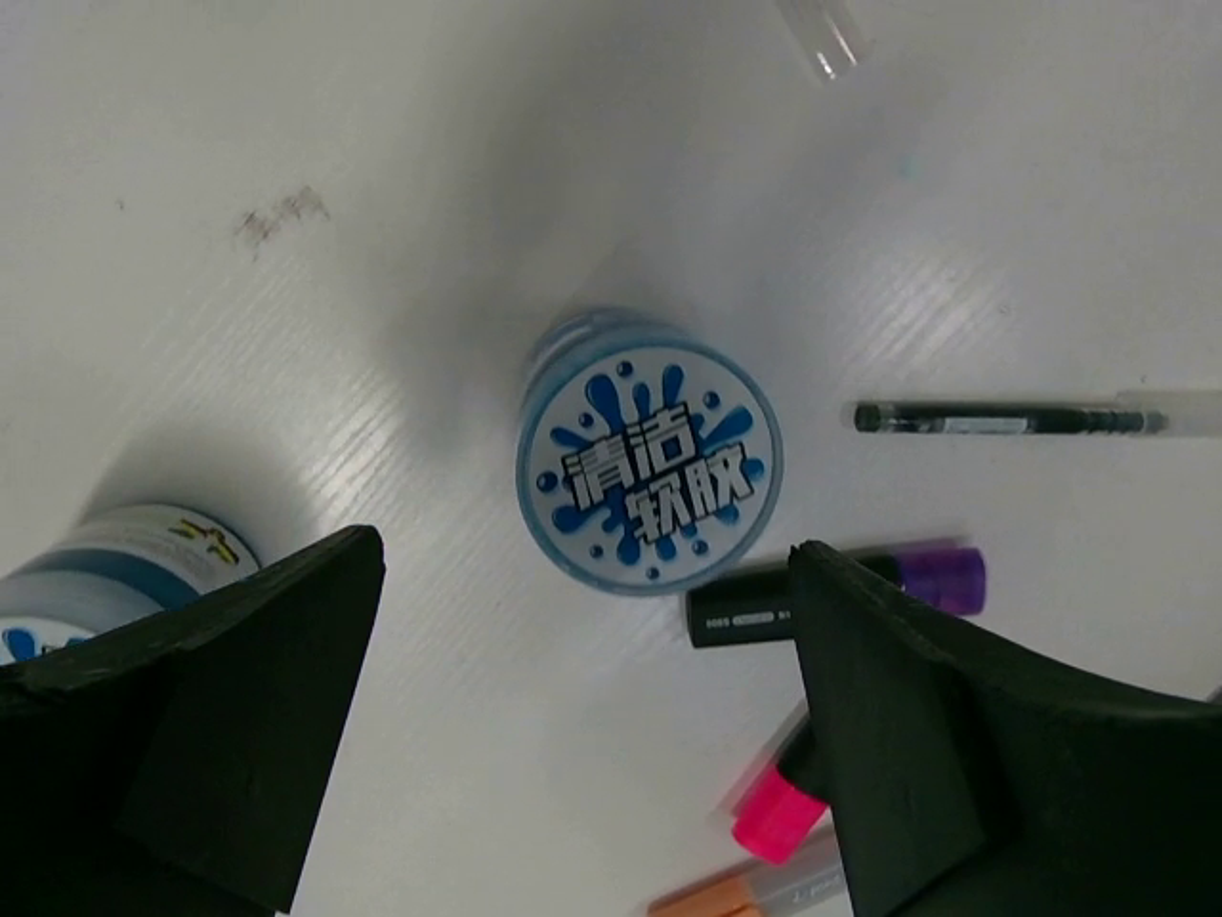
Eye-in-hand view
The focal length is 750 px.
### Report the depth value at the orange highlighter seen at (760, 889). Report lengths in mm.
Around 295 millimeters

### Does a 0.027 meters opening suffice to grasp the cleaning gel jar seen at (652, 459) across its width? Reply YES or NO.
NO

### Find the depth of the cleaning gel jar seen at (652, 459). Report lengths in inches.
Around 6.9 inches

